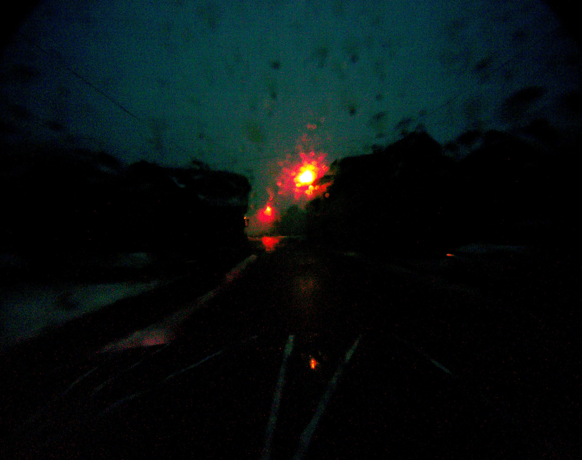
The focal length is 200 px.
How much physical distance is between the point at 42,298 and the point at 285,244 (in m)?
22.8

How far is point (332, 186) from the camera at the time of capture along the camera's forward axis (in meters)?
27.7

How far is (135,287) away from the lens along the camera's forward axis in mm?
5639

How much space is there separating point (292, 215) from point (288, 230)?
556cm

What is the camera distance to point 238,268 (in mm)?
9193

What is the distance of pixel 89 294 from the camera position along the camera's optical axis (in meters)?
4.98

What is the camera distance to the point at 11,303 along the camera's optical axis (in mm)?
4306

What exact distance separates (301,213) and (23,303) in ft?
228

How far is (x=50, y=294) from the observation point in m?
4.92

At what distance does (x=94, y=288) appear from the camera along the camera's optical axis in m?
5.38

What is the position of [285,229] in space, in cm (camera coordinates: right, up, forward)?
(-237, 103, 7102)

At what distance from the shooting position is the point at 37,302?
14.5ft

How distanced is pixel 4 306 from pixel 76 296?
0.99 m

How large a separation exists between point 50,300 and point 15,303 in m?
0.53

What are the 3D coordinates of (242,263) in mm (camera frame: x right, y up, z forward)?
(-2574, -1595, 10517)

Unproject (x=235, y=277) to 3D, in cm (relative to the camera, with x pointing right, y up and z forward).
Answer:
(-189, -149, 681)

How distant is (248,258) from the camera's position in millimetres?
12960
